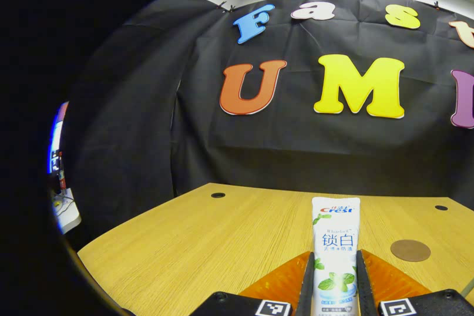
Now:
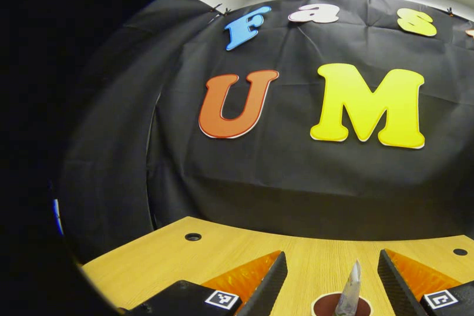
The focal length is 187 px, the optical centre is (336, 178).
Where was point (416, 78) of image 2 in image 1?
[398, 64]
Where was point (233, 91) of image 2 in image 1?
[248, 77]
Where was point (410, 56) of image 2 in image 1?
[394, 46]
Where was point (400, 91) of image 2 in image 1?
[384, 75]
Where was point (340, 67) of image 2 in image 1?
[336, 57]
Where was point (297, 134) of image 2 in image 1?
[303, 109]
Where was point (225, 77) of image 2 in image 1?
[241, 66]
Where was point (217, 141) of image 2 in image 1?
[237, 117]
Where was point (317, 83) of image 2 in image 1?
[318, 70]
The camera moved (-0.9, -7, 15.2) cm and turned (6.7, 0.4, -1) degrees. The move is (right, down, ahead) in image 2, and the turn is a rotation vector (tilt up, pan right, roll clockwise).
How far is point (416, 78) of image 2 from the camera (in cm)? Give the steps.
In image 1: (398, 64)
Lens distortion: too large to triangulate
Depth: about 48.5 cm
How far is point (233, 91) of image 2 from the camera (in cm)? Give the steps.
In image 1: (248, 77)
Lens distortion: too large to triangulate
Depth: about 50.1 cm
